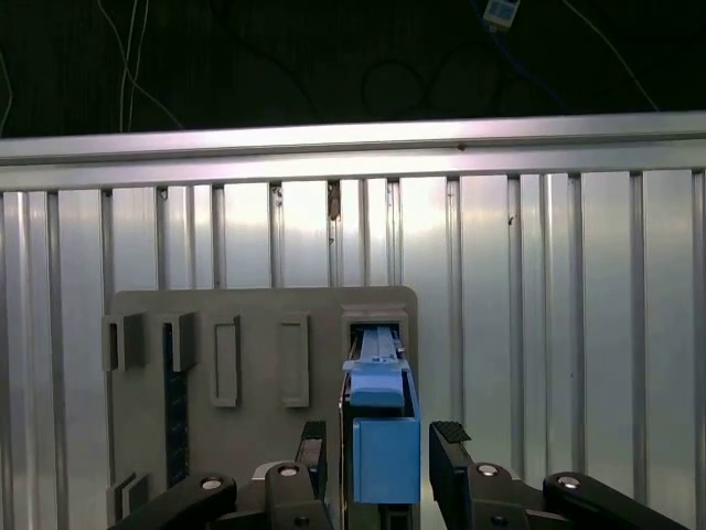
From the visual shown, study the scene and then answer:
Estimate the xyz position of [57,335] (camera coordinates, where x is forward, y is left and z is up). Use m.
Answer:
(0.306, 0.208, -0.045)

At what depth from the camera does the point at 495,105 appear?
109.5cm

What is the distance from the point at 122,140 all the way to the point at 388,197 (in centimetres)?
18.8

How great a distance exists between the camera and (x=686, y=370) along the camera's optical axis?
0.284m

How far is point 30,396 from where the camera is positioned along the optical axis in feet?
1.006

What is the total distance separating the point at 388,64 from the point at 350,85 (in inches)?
4.37

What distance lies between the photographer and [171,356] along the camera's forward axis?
27.3 centimetres

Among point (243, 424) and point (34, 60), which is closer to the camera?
point (243, 424)

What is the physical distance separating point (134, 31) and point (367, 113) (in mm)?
672

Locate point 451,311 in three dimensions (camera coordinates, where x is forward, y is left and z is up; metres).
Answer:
(0.291, -0.067, -0.027)

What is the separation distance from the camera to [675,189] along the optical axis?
0.283 meters

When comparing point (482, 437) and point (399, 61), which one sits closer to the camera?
point (482, 437)

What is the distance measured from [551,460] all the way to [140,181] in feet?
1.105

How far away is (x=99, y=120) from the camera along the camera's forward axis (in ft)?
3.831

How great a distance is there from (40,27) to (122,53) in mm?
249

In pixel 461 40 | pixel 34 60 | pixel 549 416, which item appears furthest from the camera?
pixel 34 60

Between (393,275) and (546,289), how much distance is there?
0.335 feet

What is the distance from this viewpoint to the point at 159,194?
304mm

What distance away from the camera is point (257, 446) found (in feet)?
0.947

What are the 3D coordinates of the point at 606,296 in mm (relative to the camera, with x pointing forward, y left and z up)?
(286, -168, -16)

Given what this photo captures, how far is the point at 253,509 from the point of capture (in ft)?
0.355

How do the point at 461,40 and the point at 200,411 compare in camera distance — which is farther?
the point at 461,40

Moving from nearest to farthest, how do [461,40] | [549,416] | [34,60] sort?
[549,416] → [461,40] → [34,60]
